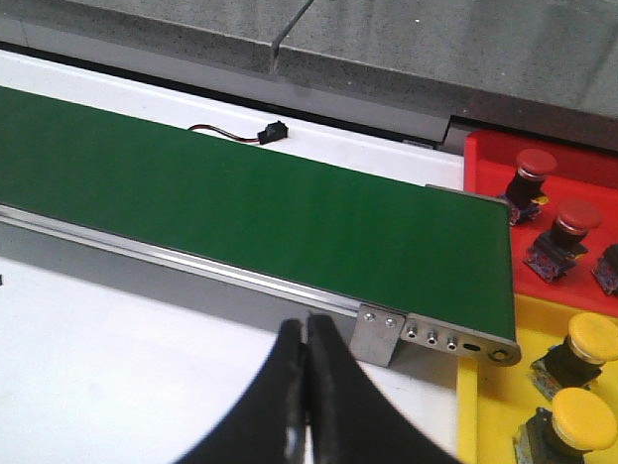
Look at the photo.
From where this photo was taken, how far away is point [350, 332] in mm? Roughly 406 millimetres.
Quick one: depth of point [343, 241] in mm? Roughly 392 millimetres.
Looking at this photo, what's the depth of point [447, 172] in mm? Roughly 593 millimetres.
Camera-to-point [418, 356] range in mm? Roughly 406 millimetres.
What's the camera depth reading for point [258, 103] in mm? Roughly 653 millimetres.
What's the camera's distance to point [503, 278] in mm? Roughly 381 millimetres.
